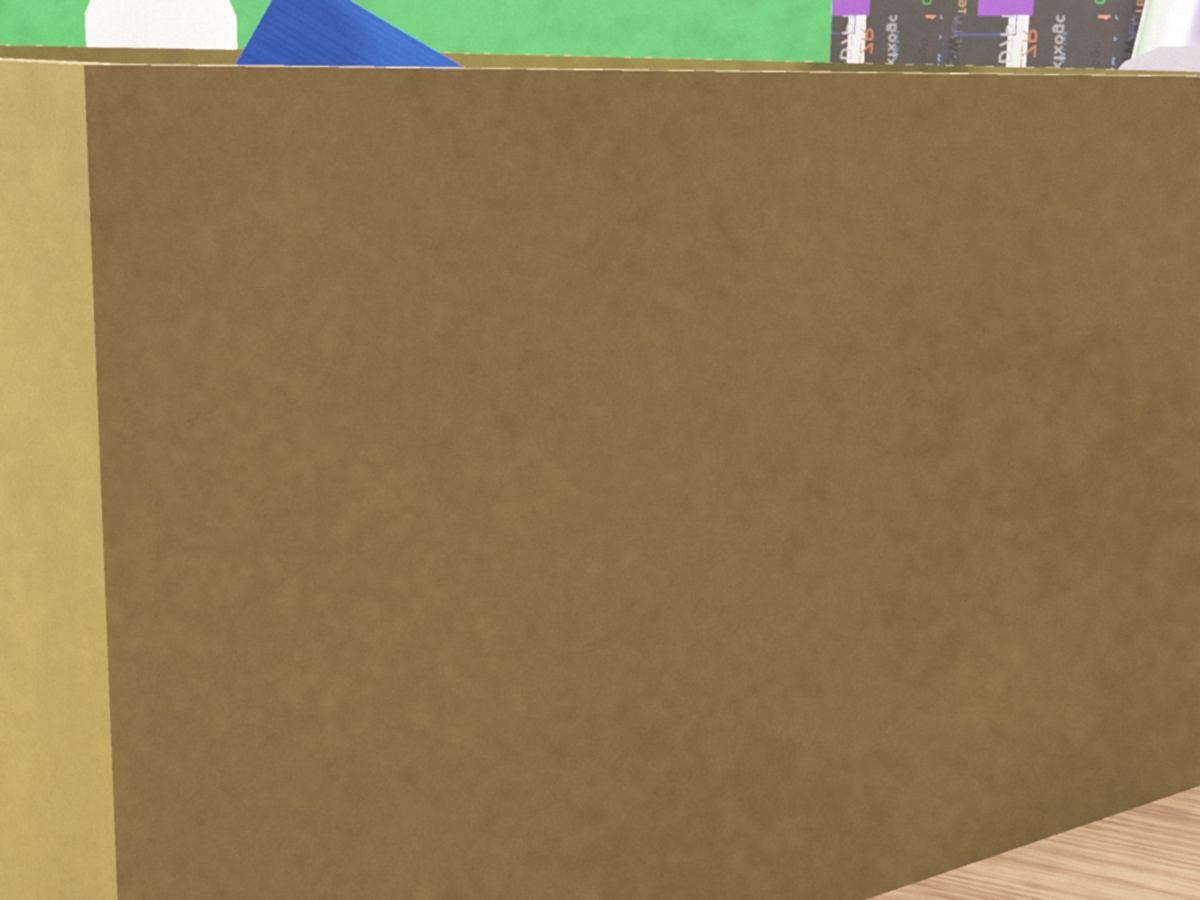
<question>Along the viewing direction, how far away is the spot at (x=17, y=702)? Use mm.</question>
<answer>316 mm</answer>
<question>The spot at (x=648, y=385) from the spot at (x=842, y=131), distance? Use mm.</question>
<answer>62 mm</answer>
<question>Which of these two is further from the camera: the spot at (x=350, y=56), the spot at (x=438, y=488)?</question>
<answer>The spot at (x=350, y=56)</answer>
